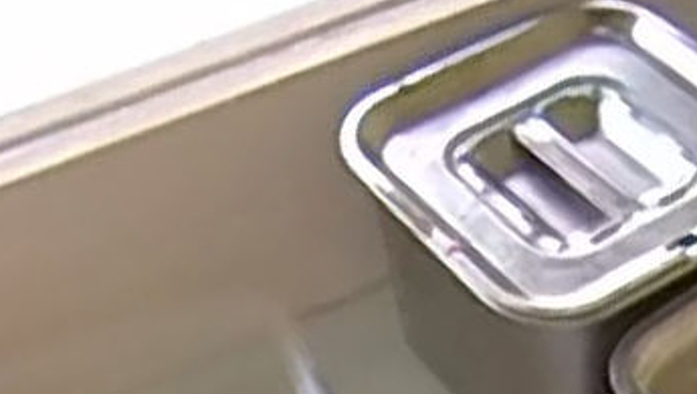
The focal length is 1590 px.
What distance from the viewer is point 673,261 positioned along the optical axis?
1.686ft

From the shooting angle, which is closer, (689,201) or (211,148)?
(689,201)

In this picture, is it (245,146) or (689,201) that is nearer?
(689,201)

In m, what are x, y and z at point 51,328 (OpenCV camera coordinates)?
(-0.126, 0.056, 0.687)

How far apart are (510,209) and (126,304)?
19.1 centimetres

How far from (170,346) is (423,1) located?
17.7cm

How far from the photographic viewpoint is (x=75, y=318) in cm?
67.9

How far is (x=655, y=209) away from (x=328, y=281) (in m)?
0.161

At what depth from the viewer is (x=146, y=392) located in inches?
25.99

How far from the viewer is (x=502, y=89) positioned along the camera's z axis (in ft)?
1.958

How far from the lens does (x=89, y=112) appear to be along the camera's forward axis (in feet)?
1.949

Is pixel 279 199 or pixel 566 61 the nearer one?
pixel 566 61

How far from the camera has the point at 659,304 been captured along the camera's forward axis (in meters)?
0.515

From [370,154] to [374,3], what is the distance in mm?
89

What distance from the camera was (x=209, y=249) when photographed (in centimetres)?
66.2

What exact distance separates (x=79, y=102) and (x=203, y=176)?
8.1cm

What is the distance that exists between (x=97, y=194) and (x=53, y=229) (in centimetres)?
2.6

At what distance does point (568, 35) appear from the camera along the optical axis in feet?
1.997

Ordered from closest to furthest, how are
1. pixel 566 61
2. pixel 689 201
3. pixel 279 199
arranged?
1. pixel 689 201
2. pixel 566 61
3. pixel 279 199

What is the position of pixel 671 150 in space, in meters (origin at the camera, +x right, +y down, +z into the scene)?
(0.116, -0.017, 0.564)

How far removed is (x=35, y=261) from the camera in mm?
684

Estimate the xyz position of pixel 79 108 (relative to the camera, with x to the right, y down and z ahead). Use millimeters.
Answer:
(-98, -32, 598)

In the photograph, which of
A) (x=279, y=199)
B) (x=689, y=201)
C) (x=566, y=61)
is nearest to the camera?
(x=689, y=201)
